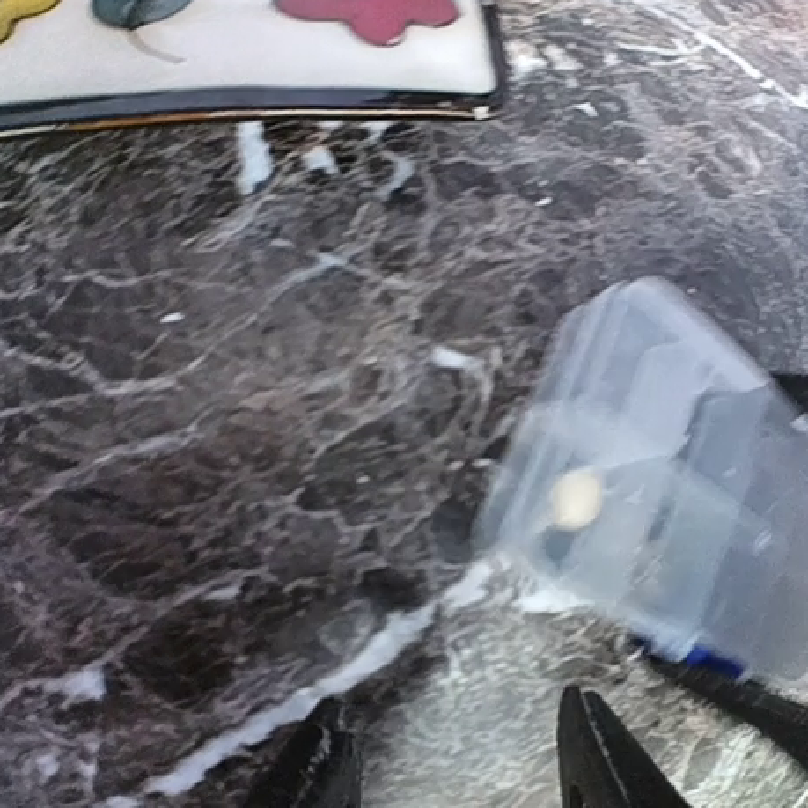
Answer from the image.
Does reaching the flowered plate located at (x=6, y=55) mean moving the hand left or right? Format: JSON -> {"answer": "left"}
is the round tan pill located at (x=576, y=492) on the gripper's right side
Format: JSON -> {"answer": true}
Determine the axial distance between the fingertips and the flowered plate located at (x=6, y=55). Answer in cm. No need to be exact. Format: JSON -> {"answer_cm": 3}
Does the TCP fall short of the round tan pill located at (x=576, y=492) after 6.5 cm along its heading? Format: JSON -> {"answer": false}
